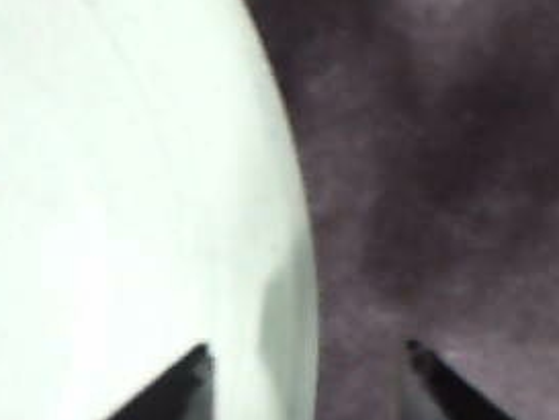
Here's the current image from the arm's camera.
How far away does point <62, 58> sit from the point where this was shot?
14.7 centimetres
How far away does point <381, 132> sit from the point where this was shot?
14.3 centimetres
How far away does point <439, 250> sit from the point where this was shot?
14.4 centimetres
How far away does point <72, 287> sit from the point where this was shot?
15.7 centimetres
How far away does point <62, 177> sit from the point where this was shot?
15.3 centimetres
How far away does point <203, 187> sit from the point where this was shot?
13.4 centimetres
